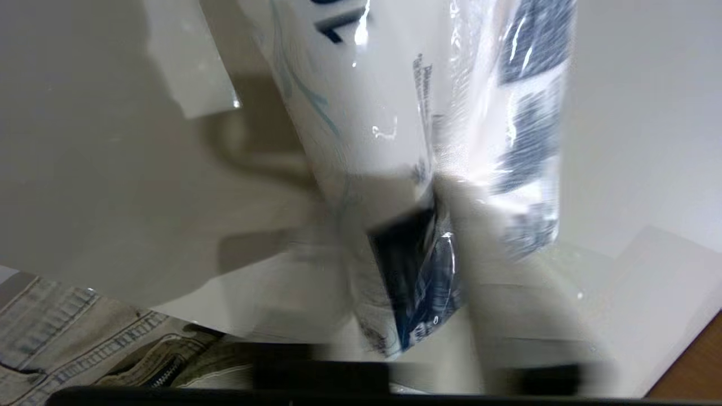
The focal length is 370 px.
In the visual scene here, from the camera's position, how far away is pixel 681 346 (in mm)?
493

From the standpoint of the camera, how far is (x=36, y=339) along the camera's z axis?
0.905 ft

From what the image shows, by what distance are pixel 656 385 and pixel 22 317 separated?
0.742 m

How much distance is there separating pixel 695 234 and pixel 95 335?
0.517 metres

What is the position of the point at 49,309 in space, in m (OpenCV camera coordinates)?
(-0.233, 0.075, 0.272)

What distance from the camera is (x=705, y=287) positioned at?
41.6cm

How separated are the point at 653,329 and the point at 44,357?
584 mm

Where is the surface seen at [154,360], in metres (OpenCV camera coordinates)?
(-0.166, 0.121, 0.290)

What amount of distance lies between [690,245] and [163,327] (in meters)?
0.467

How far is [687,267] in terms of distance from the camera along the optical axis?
1.184 feet

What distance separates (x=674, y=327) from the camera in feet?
1.435

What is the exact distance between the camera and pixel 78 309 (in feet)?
0.904

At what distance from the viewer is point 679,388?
1.676 ft

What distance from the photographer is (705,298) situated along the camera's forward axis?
43.6 centimetres

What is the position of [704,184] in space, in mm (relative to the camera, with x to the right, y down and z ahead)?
(271, -20, 288)

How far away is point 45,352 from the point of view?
0.281 metres
